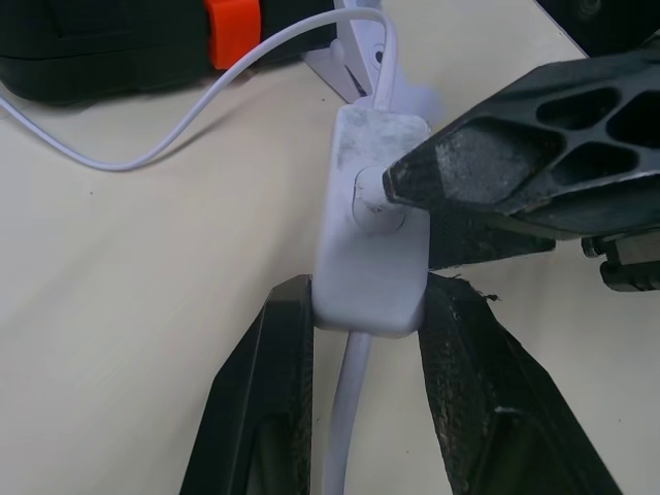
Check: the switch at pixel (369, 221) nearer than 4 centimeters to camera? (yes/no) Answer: no
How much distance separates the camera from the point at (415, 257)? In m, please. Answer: 0.088
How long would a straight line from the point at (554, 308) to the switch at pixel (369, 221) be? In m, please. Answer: 0.162
